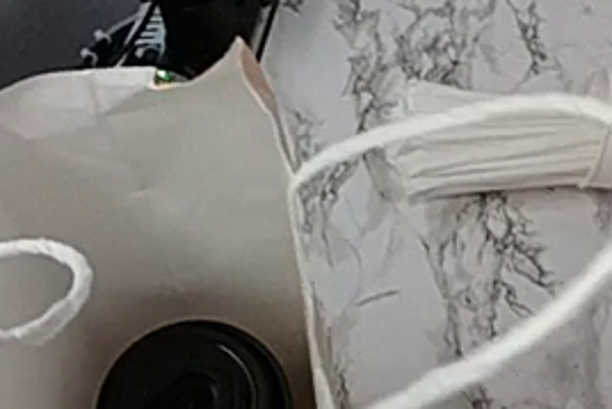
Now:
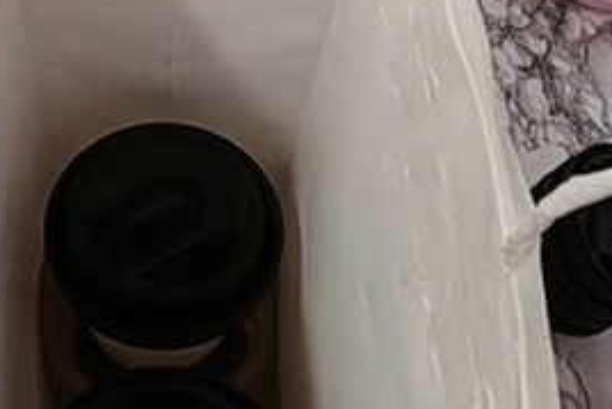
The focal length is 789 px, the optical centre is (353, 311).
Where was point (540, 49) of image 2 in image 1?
out of view
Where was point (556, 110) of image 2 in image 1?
out of view
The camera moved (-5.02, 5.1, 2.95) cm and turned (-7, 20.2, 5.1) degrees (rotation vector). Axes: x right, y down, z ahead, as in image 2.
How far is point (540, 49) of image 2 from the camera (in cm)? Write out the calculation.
Match in image 1: out of view, so can't triangulate
Estimated depth ≈ 54.5 cm
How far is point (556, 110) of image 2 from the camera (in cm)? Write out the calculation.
Match in image 1: out of view, so can't triangulate
Estimated depth ≈ 52.1 cm
